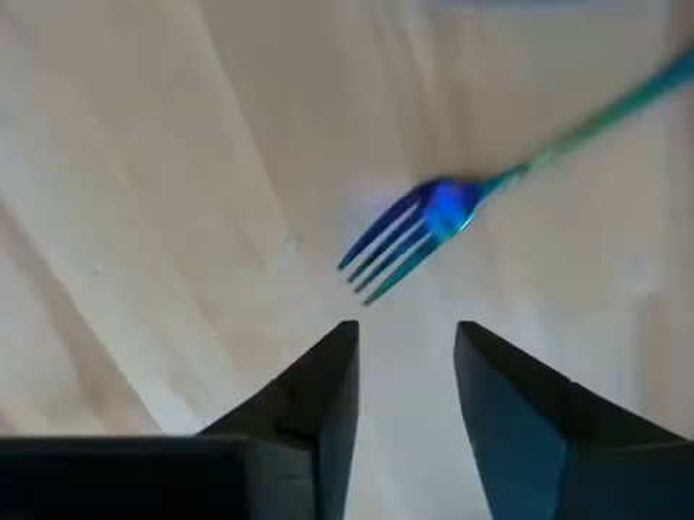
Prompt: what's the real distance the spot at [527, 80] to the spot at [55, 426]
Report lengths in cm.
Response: 23.8

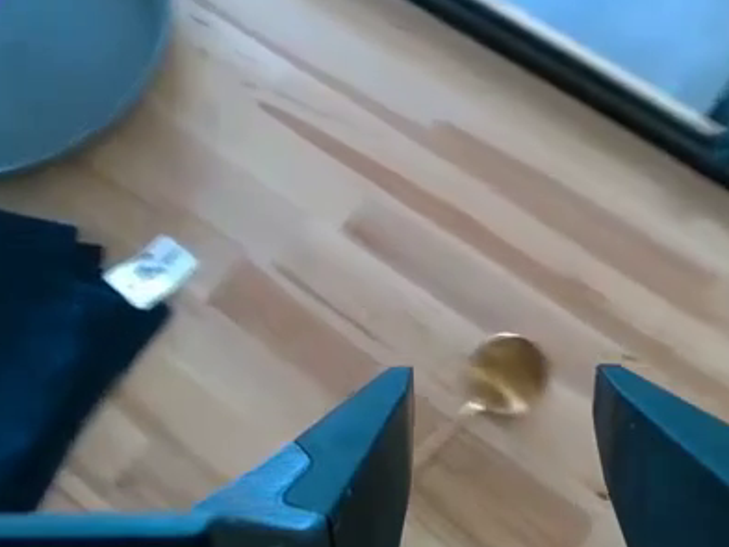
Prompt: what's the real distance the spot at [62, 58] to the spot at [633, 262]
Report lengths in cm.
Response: 45.6

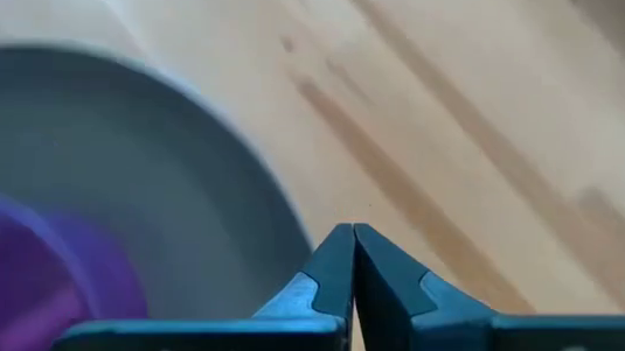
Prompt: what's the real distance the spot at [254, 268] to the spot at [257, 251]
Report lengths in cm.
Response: 0.8

